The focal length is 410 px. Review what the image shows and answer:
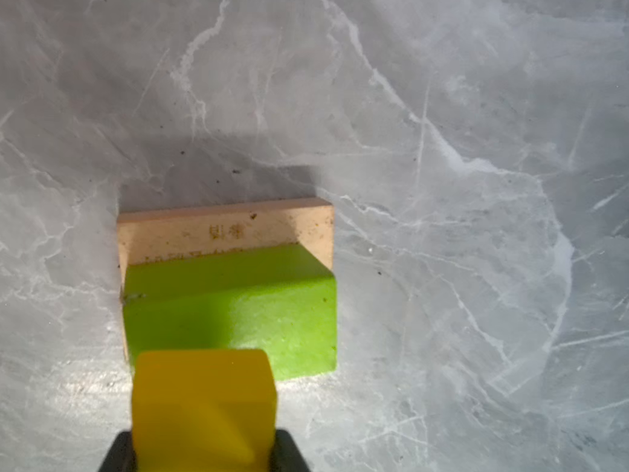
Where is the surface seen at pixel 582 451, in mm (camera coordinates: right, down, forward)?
(130, 102, 256)

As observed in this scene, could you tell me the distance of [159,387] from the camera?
0.263 ft

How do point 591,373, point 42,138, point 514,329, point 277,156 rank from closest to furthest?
1. point 42,138
2. point 277,156
3. point 514,329
4. point 591,373

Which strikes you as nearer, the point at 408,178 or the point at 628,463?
the point at 408,178

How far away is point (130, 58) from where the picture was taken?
4.76 inches

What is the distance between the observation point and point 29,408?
0.451 ft

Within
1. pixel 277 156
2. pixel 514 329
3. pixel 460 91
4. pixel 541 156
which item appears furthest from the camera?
pixel 514 329

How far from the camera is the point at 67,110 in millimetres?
117

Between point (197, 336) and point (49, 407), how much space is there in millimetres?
86

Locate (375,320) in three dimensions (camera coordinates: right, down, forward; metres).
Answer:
(0.023, 0.033, 0.186)

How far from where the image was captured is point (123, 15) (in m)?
0.117

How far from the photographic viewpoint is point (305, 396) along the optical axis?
18.4 centimetres

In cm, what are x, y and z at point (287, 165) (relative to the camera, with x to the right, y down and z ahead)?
(-1.1, -2.4, 15.2)

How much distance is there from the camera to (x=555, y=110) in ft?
0.622

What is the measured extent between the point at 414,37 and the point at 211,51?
74 mm

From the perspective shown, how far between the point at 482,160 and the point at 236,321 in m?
0.122

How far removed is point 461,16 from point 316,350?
0.123 meters

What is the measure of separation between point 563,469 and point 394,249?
0.160m

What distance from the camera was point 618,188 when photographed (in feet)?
0.699

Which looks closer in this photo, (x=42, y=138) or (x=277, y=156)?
(x=42, y=138)

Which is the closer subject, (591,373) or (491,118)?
(491,118)

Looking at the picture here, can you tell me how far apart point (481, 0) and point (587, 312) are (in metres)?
0.142

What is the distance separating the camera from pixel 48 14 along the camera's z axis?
0.108 meters
